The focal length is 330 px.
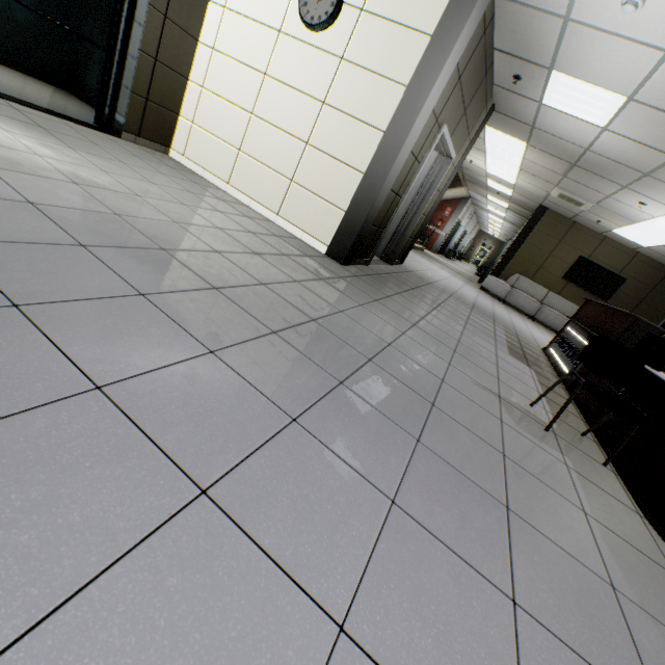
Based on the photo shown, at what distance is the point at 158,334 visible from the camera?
4.80 ft

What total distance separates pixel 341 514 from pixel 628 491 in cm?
261

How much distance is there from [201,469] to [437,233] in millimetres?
19143

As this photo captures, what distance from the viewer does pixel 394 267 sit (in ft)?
21.7

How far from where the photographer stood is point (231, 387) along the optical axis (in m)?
1.39

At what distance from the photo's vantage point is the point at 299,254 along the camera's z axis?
3906 mm

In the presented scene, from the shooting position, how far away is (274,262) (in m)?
3.17

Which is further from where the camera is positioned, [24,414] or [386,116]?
[386,116]

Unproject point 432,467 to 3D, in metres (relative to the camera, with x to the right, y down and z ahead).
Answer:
(0.48, 0.64, 1.58)

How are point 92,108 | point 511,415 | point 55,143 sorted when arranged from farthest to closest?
point 92,108
point 55,143
point 511,415

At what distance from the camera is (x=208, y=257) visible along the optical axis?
98.1 inches

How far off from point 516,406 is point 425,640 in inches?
96.2

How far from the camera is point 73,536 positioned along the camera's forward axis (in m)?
0.74

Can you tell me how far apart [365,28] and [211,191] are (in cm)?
267

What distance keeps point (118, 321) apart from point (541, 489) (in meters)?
2.35

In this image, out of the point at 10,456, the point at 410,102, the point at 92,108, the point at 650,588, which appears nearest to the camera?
the point at 10,456

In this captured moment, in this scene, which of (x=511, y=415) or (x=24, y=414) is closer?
(x=24, y=414)

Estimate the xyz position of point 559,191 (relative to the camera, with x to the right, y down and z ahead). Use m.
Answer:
(5.86, -3.63, 8.58)

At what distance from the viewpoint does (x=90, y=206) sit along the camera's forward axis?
227 cm

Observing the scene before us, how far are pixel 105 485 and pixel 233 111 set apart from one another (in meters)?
5.35

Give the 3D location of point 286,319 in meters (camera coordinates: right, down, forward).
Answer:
(-0.31, -0.09, 2.21)

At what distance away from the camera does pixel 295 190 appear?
15.0 feet

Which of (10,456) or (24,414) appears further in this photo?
(24,414)
